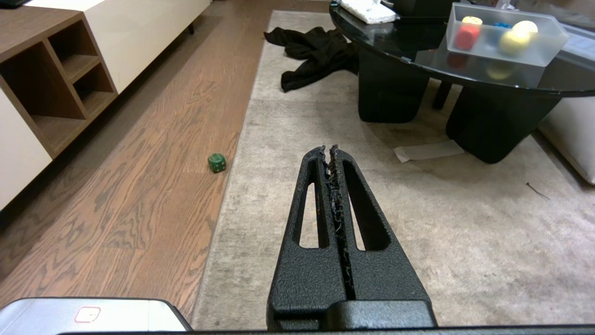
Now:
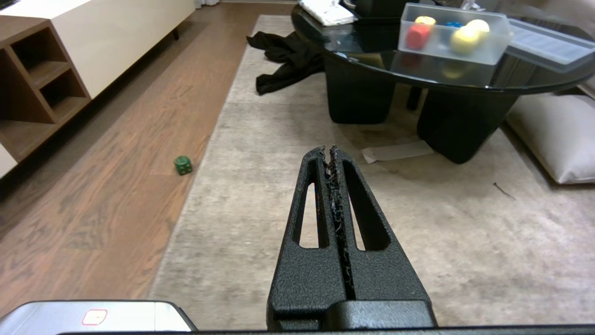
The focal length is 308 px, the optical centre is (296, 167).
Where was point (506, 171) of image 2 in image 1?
[537, 172]
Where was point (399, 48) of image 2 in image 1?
[448, 48]
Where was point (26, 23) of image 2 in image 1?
[60, 15]
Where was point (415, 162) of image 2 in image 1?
[448, 161]
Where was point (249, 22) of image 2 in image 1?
[264, 17]
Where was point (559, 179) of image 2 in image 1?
[592, 180]
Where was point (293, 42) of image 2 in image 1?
[314, 38]
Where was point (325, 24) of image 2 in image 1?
[368, 22]
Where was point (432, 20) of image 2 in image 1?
[479, 20]
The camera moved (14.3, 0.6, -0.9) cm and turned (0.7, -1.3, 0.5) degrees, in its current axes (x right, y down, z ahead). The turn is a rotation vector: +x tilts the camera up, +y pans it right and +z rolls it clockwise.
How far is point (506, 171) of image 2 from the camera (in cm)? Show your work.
Match in image 1: (537, 172)
Lens distortion: small
Corrected for the turn = (537, 172) rotated by (-0.7, 1.3, -0.5) degrees = (549, 174)
Shift in x = 549 - 506 = 43 px
Pixels from centre = 549 - 296 = 253 px
Depth = (focal length * move right - pixels from centre * move ahead) / shift = (308 * 14.3 - 253 * (-0.9)) / 43 = (4404.4 - (-227.7)) / 43 = 4632.1 / 43 = 107.7 cm
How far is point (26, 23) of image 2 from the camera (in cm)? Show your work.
Match in image 1: (60, 15)
Lens distortion: small
Corrected for the turn = (60, 15) rotated by (-0.7, 1.3, -0.5) degrees = (71, 24)
Shift in x = 71 - 26 = 45 px
Pixels from centre = 71 - 296 = -225 px
Depth = (focal length * move right - pixels from centre * move ahead) / shift = (308 * 14.3 - (-225) * (-0.9)) / 45 = (4404.4 - 202.5) / 45 = 4201.9 / 45 = 93.4 cm
